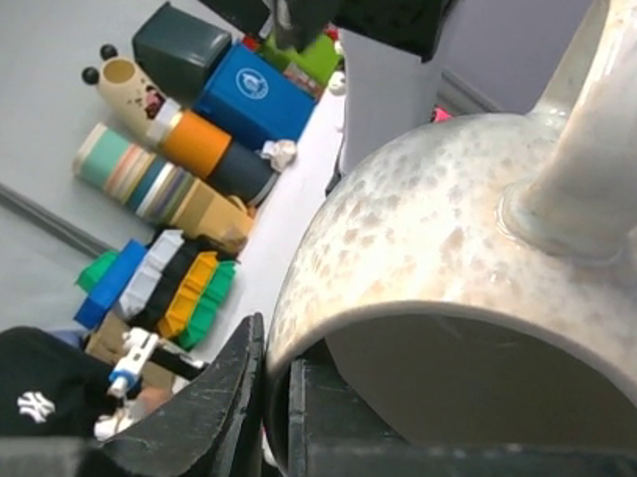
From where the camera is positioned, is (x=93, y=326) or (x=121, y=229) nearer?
(x=93, y=326)

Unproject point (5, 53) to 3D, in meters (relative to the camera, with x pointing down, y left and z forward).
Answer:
(-0.764, 1.295, 2.514)

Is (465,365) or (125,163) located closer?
(465,365)

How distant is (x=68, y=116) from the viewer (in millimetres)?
2526

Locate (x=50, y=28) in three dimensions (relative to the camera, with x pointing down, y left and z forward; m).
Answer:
(-0.900, 1.150, 2.619)

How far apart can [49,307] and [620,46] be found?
250.2cm

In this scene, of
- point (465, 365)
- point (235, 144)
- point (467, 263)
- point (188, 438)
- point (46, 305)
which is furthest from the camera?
point (235, 144)

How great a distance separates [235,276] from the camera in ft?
7.51

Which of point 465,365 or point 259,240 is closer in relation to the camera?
point 465,365

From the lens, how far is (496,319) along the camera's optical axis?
0.317 ft

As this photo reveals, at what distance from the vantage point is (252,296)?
2.09 metres

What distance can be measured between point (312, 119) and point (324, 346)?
106.12 inches

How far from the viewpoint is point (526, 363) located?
0.489 feet

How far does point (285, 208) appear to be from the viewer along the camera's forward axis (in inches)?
91.87

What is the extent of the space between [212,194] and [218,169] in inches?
6.94

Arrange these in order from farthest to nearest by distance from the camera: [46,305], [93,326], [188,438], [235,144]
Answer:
[235,144], [46,305], [93,326], [188,438]

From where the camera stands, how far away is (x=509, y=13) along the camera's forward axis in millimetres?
645

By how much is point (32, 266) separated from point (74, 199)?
0.31 meters

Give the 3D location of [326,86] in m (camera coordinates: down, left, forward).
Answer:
(-0.700, -0.034, 2.864)

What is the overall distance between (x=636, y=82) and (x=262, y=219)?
7.928ft

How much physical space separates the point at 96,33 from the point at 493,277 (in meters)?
2.92

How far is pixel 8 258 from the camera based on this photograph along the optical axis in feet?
7.60

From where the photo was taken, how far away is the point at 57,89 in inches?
100.13
